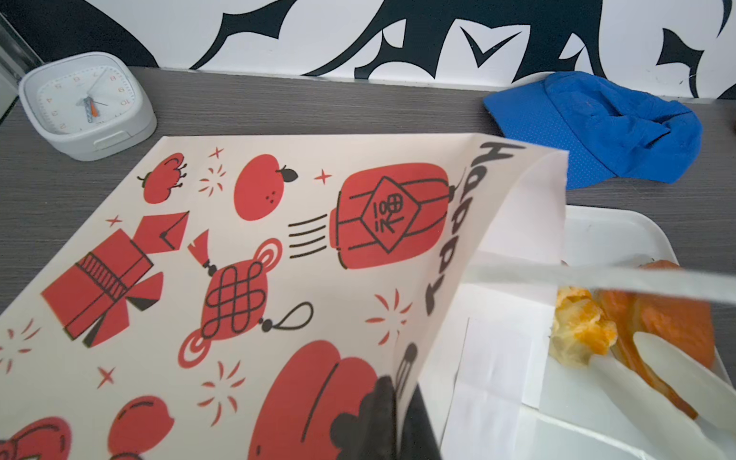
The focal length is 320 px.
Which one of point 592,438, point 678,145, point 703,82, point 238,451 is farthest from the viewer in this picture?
point 703,82

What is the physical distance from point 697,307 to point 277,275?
353 mm

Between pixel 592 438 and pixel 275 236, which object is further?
pixel 592 438

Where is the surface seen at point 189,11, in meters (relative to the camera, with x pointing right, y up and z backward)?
(-0.211, 0.244, -0.389)

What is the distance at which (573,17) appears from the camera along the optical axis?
390 mm

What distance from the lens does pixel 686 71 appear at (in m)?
0.452

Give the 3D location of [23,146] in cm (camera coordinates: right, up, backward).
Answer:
(-34.9, 8.0, -35.2)

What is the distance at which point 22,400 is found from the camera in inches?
6.60

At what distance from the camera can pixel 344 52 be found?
0.430 meters

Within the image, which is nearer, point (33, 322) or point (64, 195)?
point (33, 322)

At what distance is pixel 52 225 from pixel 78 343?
0.204 meters

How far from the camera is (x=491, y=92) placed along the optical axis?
0.435 m

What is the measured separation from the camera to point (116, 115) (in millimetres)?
335

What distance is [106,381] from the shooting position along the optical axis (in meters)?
0.162

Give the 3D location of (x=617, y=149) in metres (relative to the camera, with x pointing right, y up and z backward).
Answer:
(0.299, 0.090, -0.354)

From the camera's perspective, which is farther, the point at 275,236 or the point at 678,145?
the point at 678,145

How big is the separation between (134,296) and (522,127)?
38.6 centimetres

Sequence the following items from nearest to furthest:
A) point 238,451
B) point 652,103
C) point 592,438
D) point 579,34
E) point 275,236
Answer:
point 238,451 → point 275,236 → point 592,438 → point 652,103 → point 579,34

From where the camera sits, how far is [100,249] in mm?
214

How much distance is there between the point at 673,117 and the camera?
14.52 inches

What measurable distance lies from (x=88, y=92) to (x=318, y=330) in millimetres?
364

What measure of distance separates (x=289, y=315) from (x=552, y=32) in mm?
482

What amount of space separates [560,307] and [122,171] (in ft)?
1.429
